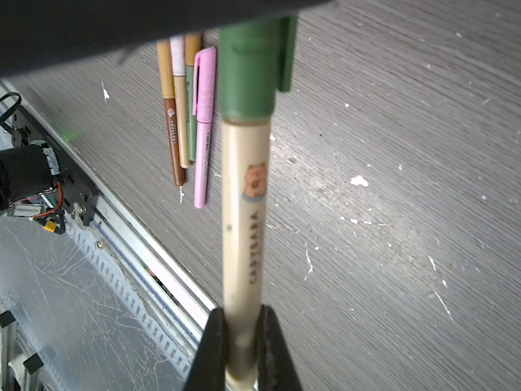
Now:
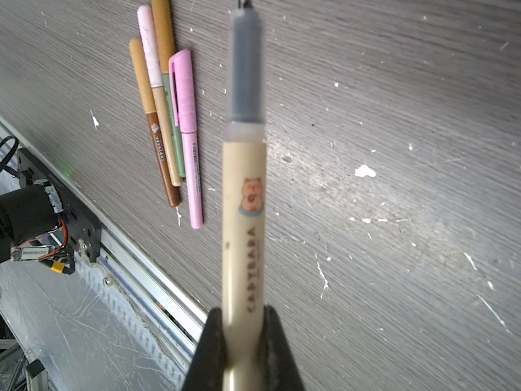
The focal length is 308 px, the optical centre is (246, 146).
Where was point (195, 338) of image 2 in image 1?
[182, 305]
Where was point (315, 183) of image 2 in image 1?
[315, 184]
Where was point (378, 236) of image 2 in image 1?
[362, 235]
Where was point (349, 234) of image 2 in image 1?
[337, 230]
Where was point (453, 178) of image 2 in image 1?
[430, 197]
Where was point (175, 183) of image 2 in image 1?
[183, 165]
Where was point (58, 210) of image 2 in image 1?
[55, 173]
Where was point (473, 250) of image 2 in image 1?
[435, 255]
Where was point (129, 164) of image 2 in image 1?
[137, 139]
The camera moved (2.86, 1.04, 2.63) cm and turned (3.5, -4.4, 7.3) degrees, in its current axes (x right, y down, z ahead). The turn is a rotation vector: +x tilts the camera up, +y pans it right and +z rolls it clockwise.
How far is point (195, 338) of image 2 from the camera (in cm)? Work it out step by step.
Match in image 1: (182, 305)
Lens distortion: small, but non-square pixels can throw off triangulation
Depth ≈ 31.5 cm
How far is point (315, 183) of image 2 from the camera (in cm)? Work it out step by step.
Match in image 1: (315, 184)
Lens distortion: small
With the camera's turn undone = (315, 184) rotated by (-3.5, 4.4, -7.3) degrees = (347, 193)
Shift in x = 347 - 315 = 32 px
Pixels from centre = 347 - 246 = 101 px
Depth = (focal length × move right - pixels from centre × move ahead) / shift = (308 × 2.86 - 101 × 2.63) / 32 = (880.88 - 265.63) / 32 = 615.25 / 32 = 19.2 cm
